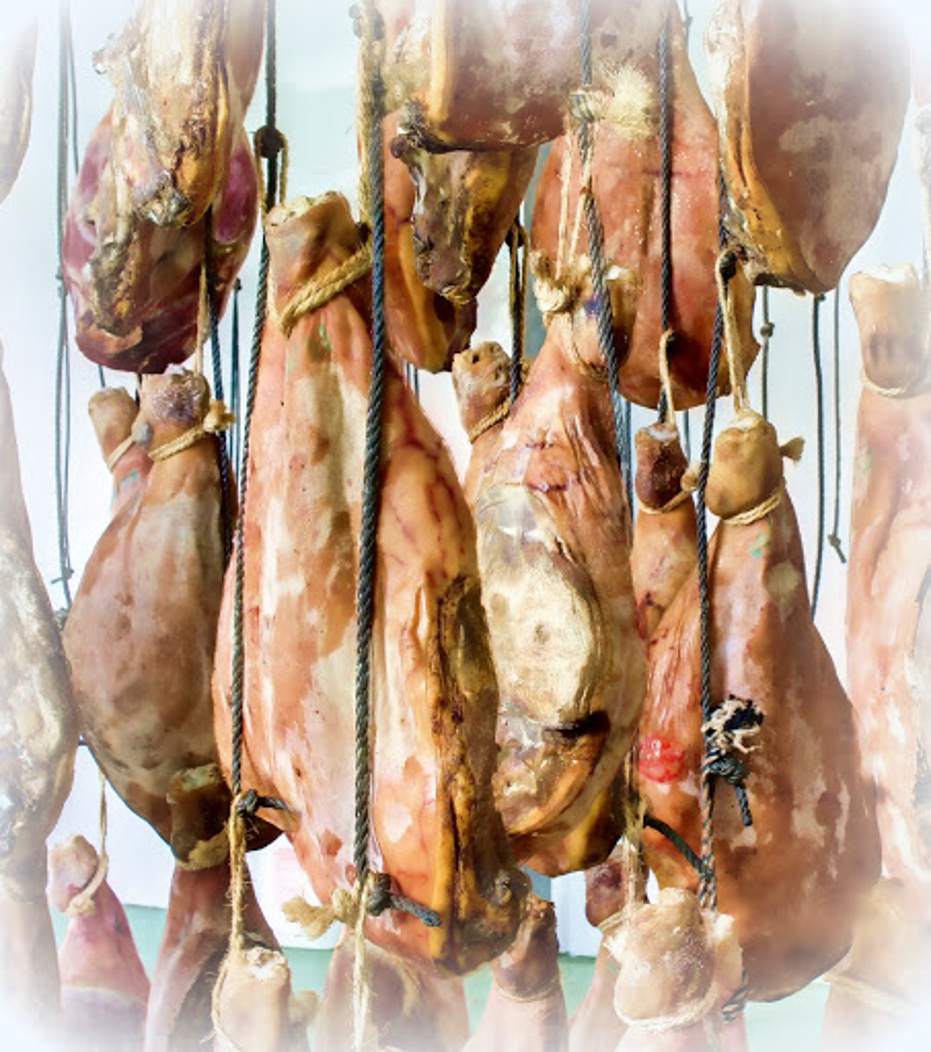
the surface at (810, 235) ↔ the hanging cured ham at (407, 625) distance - 1.6 ft
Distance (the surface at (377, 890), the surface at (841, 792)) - 1.9 ft
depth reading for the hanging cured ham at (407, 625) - 5.0 ft
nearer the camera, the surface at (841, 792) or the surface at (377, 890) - The surface at (377, 890)
